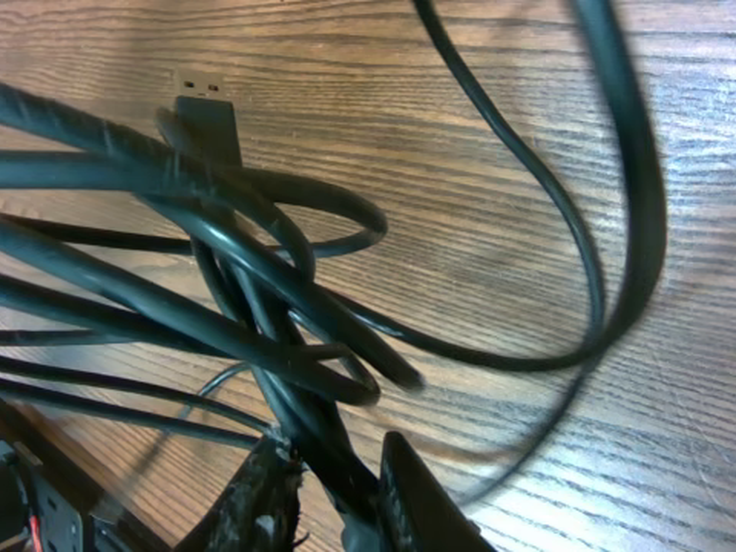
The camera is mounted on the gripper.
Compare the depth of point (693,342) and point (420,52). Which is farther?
point (420,52)
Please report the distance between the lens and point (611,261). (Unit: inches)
6.6
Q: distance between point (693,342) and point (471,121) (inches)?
4.1
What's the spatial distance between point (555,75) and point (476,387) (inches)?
4.6
